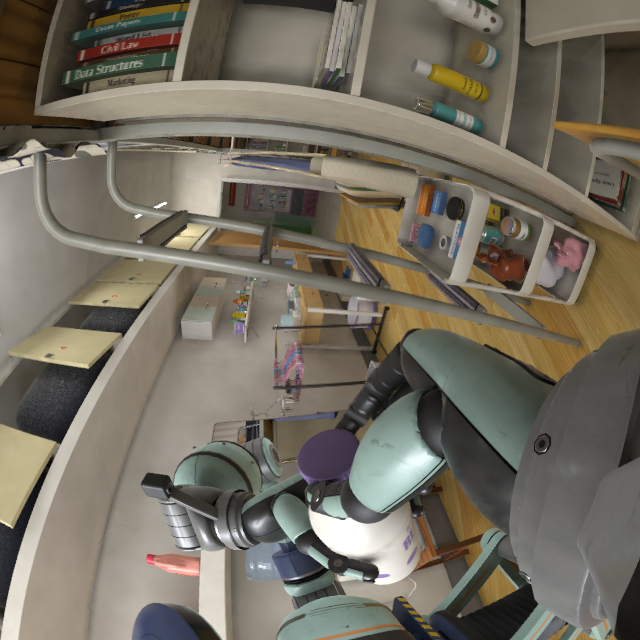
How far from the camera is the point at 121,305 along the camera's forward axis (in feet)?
6.51

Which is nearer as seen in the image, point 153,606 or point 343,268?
point 153,606

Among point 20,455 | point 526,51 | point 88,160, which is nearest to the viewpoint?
point 526,51

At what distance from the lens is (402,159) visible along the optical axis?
2.307 feet

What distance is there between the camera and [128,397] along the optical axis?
1.64 metres

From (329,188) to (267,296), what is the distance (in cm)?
219.0

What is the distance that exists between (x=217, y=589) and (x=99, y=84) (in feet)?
5.27

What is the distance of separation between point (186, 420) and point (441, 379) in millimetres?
2183

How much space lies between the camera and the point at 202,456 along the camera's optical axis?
0.34 m

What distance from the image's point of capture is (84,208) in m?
2.03

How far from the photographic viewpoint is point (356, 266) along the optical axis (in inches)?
31.45

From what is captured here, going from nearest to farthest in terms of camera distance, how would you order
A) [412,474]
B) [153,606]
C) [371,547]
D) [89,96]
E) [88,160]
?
[412,474] < [371,547] < [153,606] < [89,96] < [88,160]

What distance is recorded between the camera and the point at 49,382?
125.5 centimetres

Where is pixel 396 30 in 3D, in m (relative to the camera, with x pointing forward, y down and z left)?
(0.480, -0.724, -0.191)

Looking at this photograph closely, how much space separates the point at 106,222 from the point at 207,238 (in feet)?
5.23

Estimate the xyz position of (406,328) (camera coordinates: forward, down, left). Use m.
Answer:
(2.388, 0.070, -0.710)

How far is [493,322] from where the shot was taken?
27.78 inches

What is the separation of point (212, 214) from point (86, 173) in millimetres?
2787

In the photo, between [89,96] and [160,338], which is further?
[160,338]

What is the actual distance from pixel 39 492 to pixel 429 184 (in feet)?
6.72

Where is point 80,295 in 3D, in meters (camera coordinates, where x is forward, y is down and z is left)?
(2.001, -0.212, 2.068)

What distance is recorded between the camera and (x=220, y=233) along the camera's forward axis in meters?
4.50

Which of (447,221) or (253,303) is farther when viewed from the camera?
(253,303)
